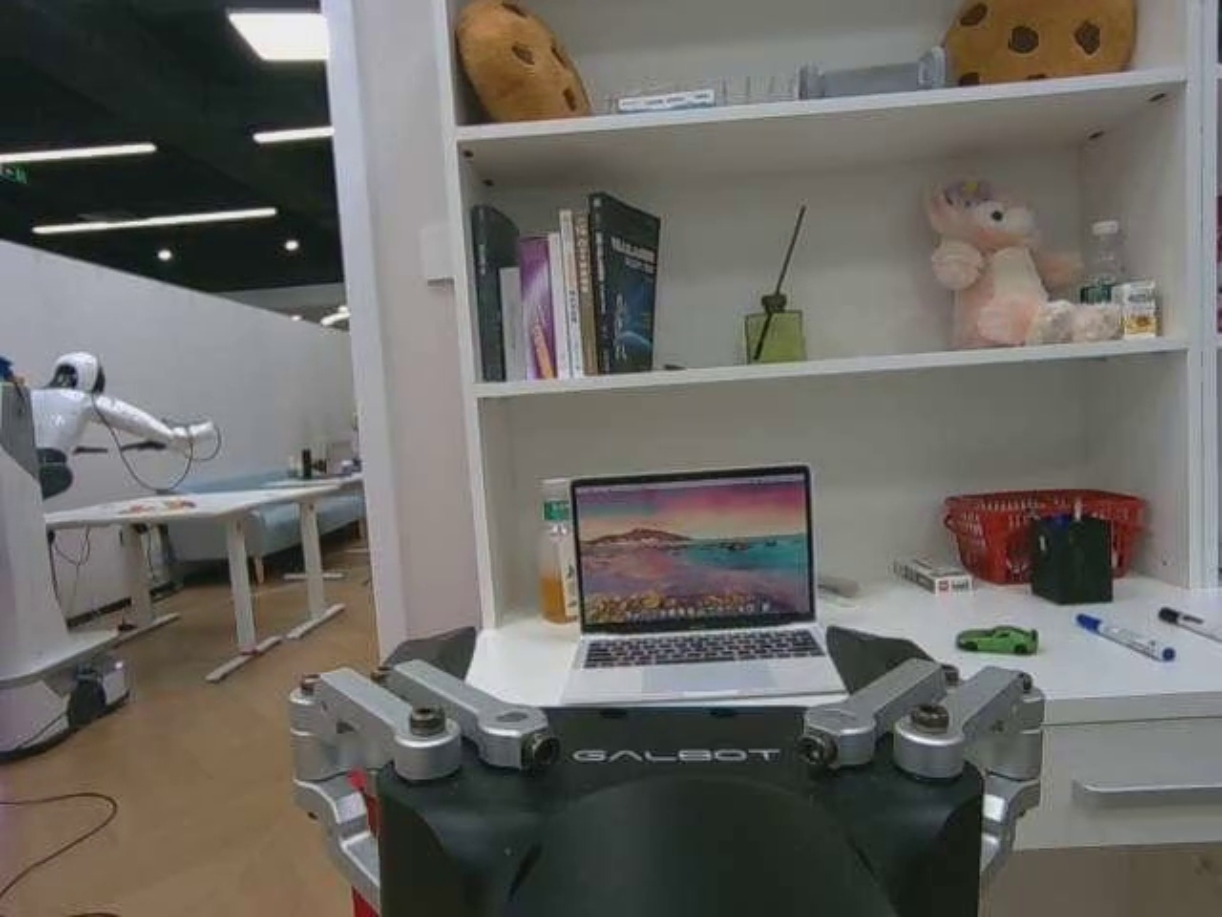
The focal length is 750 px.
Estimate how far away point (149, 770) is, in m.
2.316
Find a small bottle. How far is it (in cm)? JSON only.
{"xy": [558, 558], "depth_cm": 103.8}
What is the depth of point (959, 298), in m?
1.105
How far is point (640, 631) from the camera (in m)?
0.932
